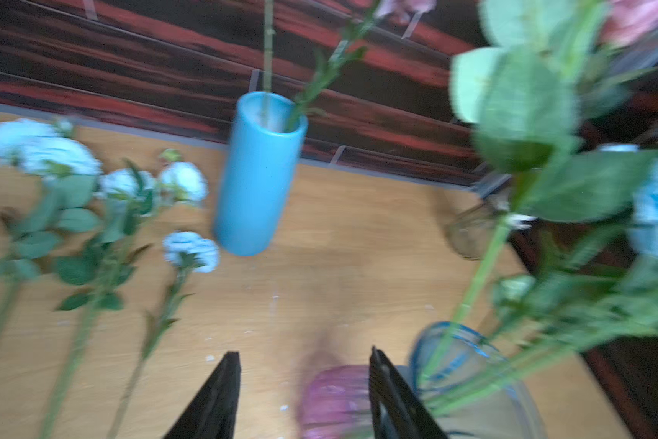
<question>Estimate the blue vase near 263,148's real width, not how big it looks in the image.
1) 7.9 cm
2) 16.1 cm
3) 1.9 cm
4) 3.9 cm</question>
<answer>1)</answer>
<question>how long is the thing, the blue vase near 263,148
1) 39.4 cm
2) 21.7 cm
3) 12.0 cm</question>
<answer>2)</answer>
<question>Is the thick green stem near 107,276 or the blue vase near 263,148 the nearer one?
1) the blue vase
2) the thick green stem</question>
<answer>1)</answer>
